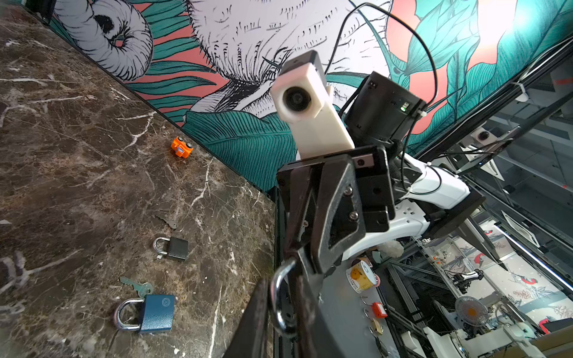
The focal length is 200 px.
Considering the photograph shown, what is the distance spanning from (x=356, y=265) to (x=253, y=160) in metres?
0.48

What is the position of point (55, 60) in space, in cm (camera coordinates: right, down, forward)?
(-43.6, -20.3, 38.8)

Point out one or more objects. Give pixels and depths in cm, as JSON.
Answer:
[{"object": "orange toy car", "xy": [182, 147], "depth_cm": 45.9}, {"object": "blue padlock", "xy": [157, 312], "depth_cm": 24.4}, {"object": "black padlock", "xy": [177, 248], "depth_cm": 31.4}]

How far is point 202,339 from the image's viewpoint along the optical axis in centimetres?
27.3

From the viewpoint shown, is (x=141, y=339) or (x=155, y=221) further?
(x=155, y=221)

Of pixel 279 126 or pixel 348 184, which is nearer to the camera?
pixel 348 184

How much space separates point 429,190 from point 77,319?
0.47m

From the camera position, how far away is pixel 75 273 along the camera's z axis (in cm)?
22.5

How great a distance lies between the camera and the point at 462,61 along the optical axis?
546mm

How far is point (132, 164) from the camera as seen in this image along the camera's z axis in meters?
0.37

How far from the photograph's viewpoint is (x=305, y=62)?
0.14 m

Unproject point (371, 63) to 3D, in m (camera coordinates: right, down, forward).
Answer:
(0.247, -0.276, 0.543)

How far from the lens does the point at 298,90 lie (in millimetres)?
147

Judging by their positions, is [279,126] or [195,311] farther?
[279,126]

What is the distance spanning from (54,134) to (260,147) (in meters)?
0.45

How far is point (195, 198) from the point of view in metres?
0.42

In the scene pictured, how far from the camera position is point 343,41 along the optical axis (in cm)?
51.7

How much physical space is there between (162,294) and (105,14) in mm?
620
